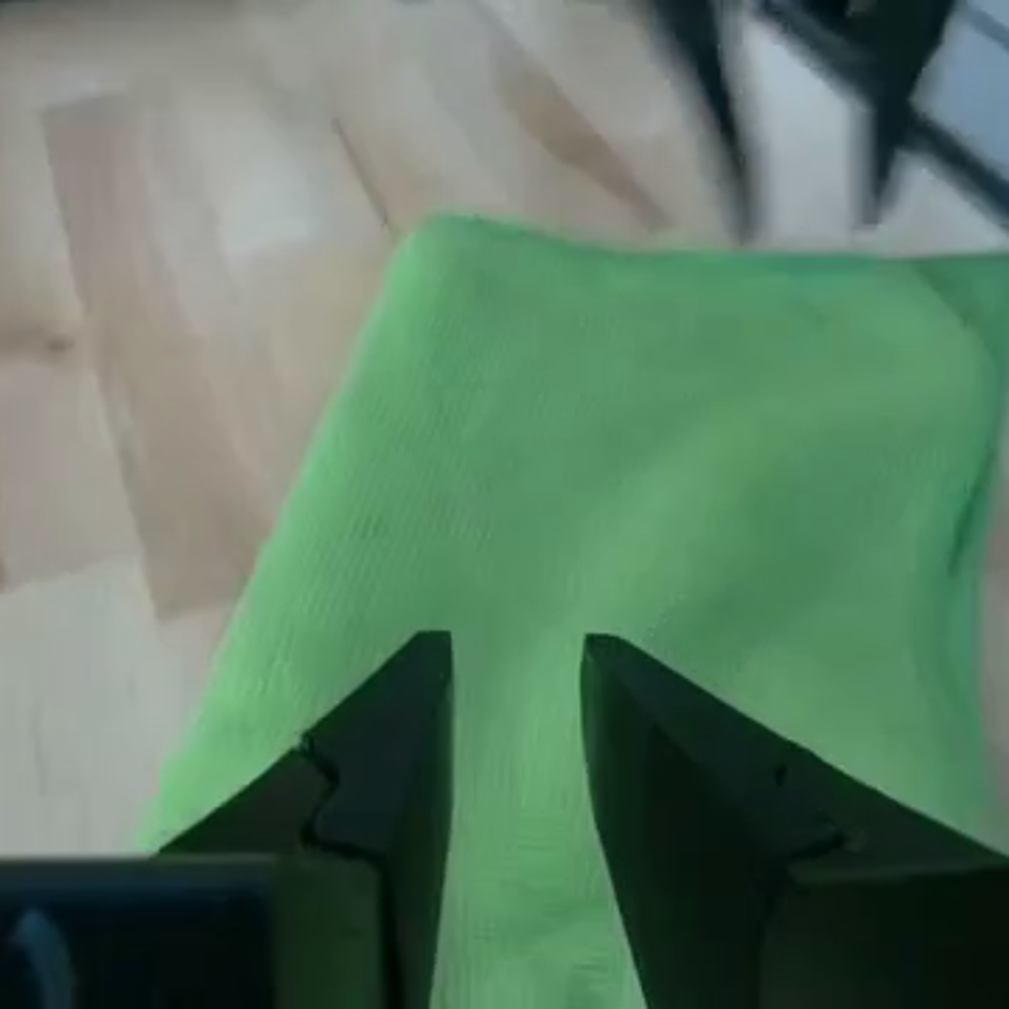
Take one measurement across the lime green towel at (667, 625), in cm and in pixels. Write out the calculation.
Physical span ~ 15.8 cm
Edges: (245, 597), (974, 647)
Apparent span = sqrt((974 - 245)**2 + (647 - 597)**2) = 731 px
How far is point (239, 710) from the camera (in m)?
0.182
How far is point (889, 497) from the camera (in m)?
0.212
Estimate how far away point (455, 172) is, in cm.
29.3
